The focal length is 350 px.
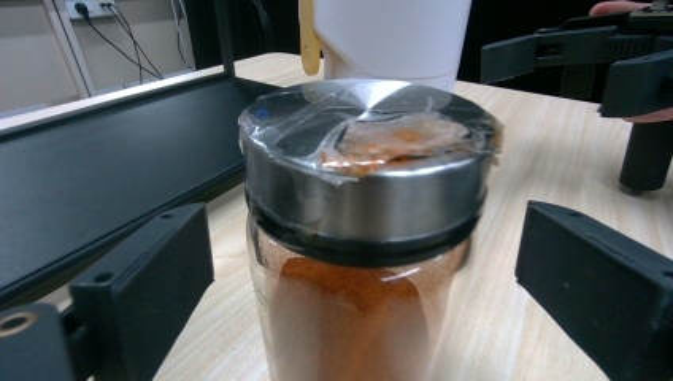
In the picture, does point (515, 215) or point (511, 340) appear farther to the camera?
point (515, 215)

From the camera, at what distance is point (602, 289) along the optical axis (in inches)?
2.99

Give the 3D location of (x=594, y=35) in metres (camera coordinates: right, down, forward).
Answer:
(0.189, -0.114, 0.250)

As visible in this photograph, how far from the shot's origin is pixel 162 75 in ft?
4.940

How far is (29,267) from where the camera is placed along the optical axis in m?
0.205

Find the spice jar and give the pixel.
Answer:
(361, 238)

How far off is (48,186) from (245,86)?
0.290 m

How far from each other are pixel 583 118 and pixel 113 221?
0.531 m

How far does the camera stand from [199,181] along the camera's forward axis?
0.941ft

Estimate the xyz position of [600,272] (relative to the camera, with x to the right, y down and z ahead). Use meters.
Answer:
(0.058, 0.018, 0.076)

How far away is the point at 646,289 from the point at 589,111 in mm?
511

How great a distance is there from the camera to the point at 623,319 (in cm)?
7.2

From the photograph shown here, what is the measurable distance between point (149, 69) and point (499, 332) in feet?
5.437

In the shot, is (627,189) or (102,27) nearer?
(627,189)

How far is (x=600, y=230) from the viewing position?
0.261 ft

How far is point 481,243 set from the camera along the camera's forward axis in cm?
23.6

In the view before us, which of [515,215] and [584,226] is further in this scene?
[515,215]

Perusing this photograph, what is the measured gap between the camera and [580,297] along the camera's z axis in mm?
82
